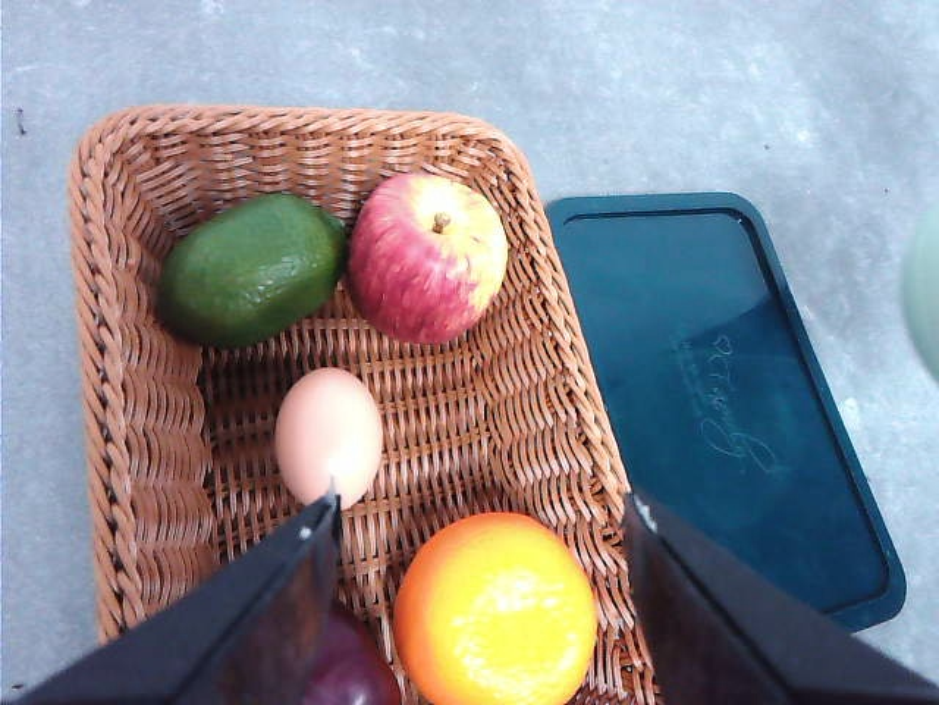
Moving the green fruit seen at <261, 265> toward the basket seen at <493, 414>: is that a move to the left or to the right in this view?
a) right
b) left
a) right
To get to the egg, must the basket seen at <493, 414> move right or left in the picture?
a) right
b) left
b) left
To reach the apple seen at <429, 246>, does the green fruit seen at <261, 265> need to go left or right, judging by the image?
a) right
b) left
a) right
